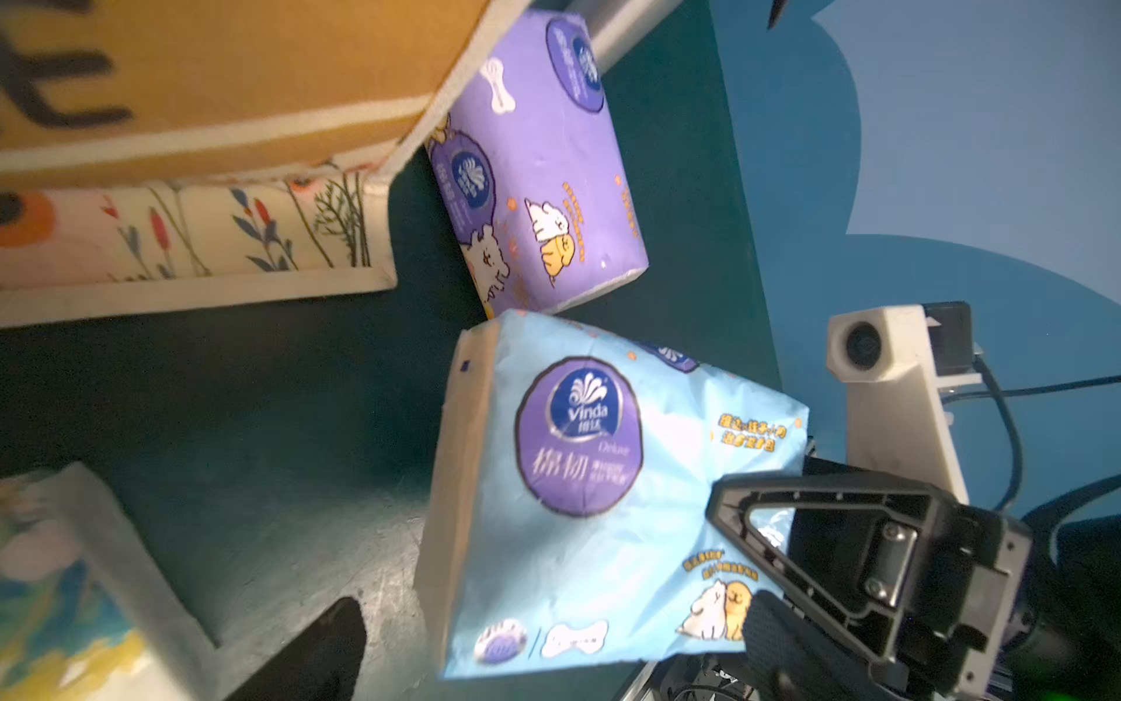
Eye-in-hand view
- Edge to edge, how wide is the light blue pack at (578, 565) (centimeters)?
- approx. 10.9 centimeters
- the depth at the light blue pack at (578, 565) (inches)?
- approx. 4.7 inches
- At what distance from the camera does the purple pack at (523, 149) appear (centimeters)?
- approx. 18.3 centimeters
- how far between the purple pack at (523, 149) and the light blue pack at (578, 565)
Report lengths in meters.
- approx. 0.165 meters
